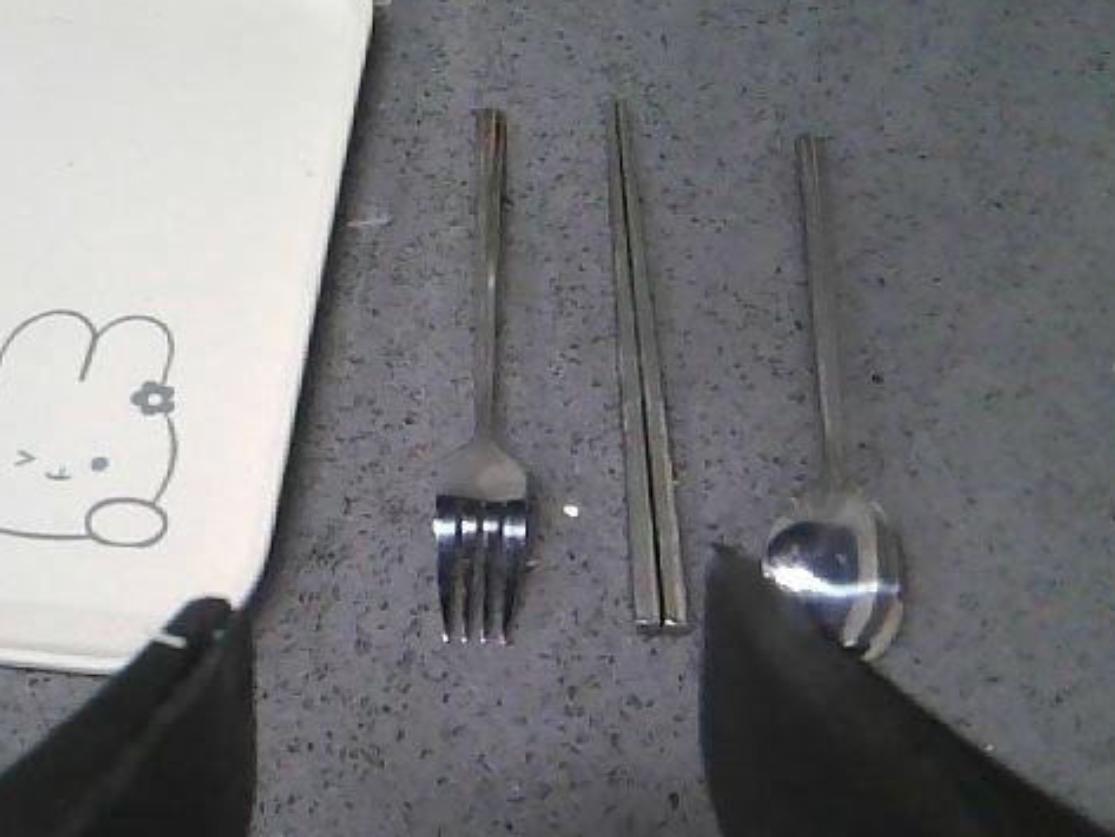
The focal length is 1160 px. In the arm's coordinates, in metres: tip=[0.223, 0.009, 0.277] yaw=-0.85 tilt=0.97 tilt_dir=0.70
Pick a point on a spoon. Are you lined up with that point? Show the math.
Spoon: at (833, 550)
Going straight down, the gripper lands: below the picture
Error right in the picture ≈ 0.097 m
Error up in the picture ≈ 0.093 m
Picture right, in the arm's axes = (cos(yaw), sin(yaw)) = (cos(-0.85), sin(-0.85)) = (0.660, -0.751)
Picture up, in the arm's axes = (-sin(yaw), cos(yaw)) = (0.751, 0.660)
Move = error right × picture right + error up × picture up = 0.097 × (0.660, -0.751) + 0.093 × (0.751, 0.660) = (0.134, -0.011) m
Goal = tip + move = (0.223, 0.009) + (0.134, -0.011) = (0.357, -0.002) m
Length of the move = √(0.134² + (-0.011)²) = 0.134 m
Lined up (within 0.02 m)? 0.134 ≥ 0.02, so no
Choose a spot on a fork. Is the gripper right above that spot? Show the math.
Fork: at (482, 484)
Going straight down, the gripper lands: below the picture
Error right in the picture ≈ 0.004 m
Error up in the picture ≈ 0.109 m
Picture right, in the arm's axes = (cos(yaw), sin(yaw)) = (cos(-0.85), sin(-0.85)) = (0.660, -0.751)
Picture up, in the arm's axes = (-sin(yaw), cos(yaw)) = (0.751, 0.660)
Move = error right × picture right + error up × picture up = 0.004 × (0.660, -0.751) + 0.109 × (0.751, 0.660) = (0.084, 0.069) m
Goal = tip + move = (0.223, 0.009) + (0.084, 0.069) = (0.307, 0.078) m
Length of the move = √(0.084² + 0.069²) = 0.109 m
Lined up (within 0.02 m)? 0.109 ≥ 0.02, so no
